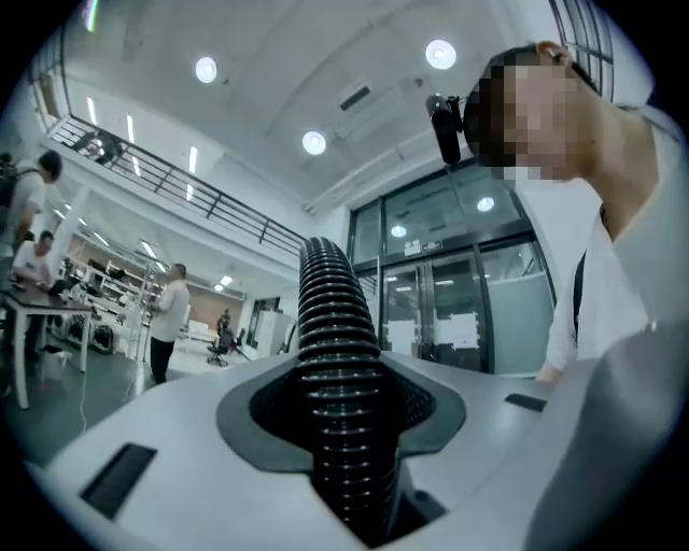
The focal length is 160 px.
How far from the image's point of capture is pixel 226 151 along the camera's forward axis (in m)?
2.917

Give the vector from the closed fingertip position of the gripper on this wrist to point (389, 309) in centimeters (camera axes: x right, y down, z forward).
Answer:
(77.8, 59.1, 262.1)

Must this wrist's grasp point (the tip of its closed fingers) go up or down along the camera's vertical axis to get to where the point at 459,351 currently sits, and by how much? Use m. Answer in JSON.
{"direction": "down", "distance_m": 0.996}

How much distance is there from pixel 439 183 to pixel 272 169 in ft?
13.753

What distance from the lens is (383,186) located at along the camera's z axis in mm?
3538

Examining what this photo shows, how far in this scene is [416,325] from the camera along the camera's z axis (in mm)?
2300

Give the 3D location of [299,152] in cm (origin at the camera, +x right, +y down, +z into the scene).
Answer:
(-118.4, -324.6, 375.0)

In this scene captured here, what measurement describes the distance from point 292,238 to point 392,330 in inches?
128.76

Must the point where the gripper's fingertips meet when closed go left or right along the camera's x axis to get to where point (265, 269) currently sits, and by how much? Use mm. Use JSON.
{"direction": "left", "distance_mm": 1714}

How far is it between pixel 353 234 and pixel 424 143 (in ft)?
8.763

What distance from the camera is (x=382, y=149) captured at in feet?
10.869

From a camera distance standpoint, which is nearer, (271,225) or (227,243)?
(227,243)

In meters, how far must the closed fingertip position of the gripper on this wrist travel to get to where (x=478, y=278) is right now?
2.605

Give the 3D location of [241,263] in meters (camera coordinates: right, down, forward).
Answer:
(-2.184, -0.196, 3.166)

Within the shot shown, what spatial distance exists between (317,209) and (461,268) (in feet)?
13.574

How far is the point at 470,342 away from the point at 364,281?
2.218 meters

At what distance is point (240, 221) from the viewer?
3242mm

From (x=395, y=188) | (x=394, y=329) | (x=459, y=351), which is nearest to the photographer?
(x=459, y=351)

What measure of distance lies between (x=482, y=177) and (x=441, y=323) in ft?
9.245

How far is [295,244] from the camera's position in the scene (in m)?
4.311

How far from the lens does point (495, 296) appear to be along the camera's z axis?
1715 mm

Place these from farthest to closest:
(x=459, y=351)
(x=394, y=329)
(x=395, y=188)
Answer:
(x=395, y=188) → (x=394, y=329) → (x=459, y=351)

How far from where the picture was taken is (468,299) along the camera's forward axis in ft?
6.316

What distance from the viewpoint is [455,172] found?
2673 mm

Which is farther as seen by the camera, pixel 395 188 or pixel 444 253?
pixel 395 188

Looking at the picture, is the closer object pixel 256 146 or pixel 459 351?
pixel 459 351

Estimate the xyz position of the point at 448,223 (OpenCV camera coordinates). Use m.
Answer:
(1.860, -0.873, 2.554)
